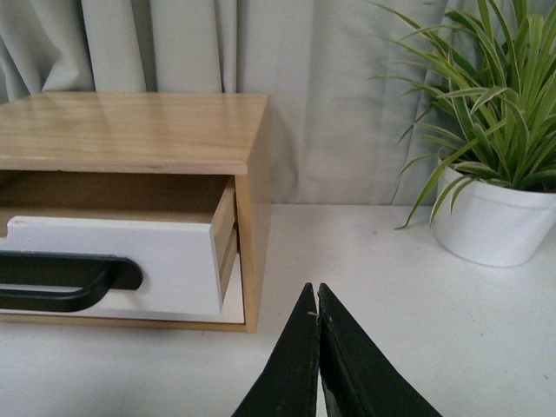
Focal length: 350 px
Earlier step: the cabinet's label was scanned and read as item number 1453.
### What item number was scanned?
The scanned item number was 1453.

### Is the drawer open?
Yes, it's partly open.

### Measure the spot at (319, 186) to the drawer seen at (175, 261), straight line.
16.9 in

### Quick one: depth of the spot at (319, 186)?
24.9 in

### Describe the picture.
A wooden cabinet with a partly open white drawer and black handle sits on a white surface near a potted green plant, with a pale curtain behind and dark gripper fingers in front.

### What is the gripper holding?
Nothing.

